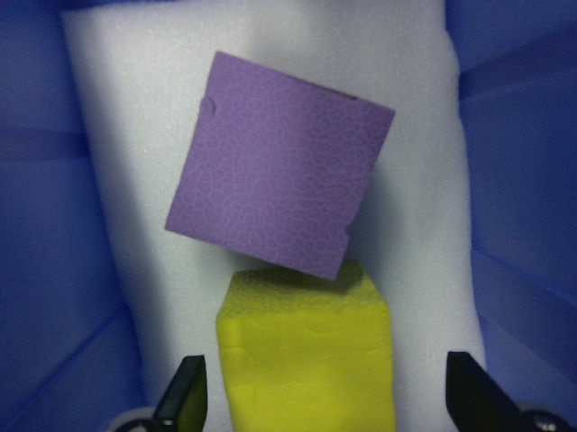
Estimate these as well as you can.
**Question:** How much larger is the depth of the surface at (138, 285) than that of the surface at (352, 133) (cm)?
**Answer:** Roughly 6.9 cm

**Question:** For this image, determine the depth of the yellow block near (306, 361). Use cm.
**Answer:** Roughly 15.0 cm

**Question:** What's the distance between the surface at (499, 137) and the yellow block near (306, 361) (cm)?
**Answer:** Roughly 11.6 cm

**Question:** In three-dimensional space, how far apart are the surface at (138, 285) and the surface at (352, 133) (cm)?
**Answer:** Roughly 13.4 cm

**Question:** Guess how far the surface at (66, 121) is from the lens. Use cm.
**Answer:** Roughly 18.0 cm

